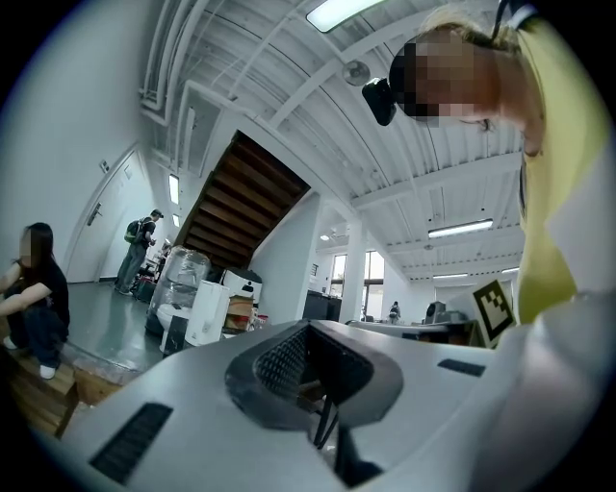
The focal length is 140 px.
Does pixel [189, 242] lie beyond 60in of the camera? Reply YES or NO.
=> YES
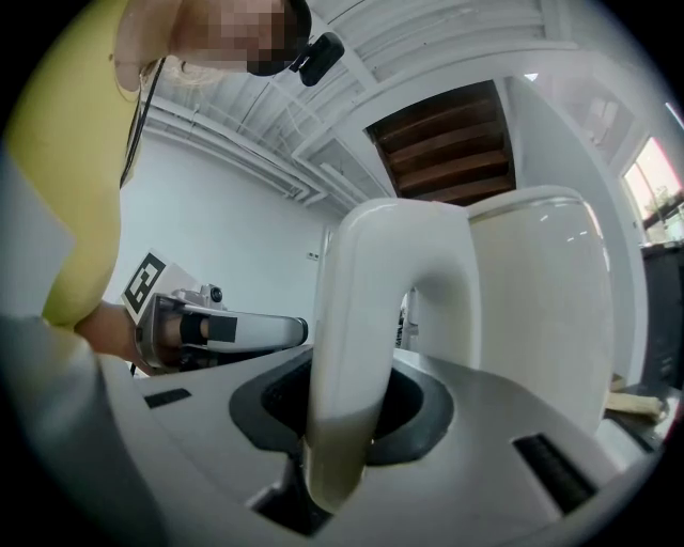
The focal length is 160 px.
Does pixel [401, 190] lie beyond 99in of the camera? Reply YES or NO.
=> NO
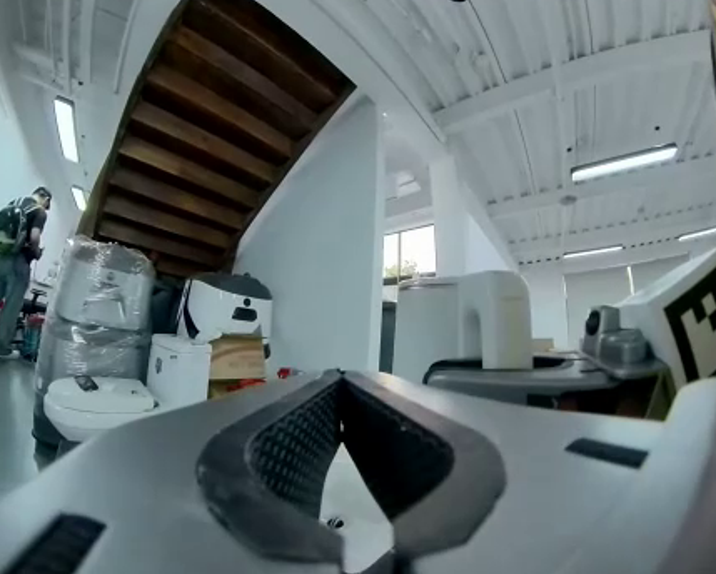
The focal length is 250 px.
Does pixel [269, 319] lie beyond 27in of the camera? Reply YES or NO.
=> YES
